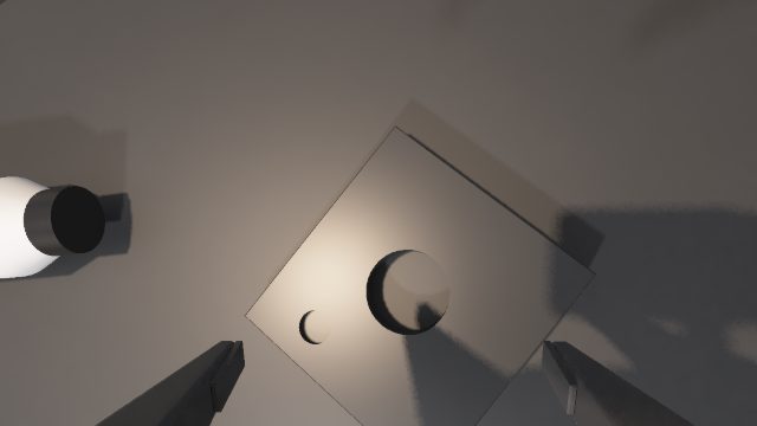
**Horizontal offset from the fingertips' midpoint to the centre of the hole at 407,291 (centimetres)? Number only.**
1

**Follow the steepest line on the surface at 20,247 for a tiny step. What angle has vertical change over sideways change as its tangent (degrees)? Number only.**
51

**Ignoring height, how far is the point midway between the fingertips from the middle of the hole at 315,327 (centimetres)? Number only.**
4

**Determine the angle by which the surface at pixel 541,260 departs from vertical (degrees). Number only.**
90

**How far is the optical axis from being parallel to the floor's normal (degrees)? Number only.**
12

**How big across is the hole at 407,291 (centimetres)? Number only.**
3

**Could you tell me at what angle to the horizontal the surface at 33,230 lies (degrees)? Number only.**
20

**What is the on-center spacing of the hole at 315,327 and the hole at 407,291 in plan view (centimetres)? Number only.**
4

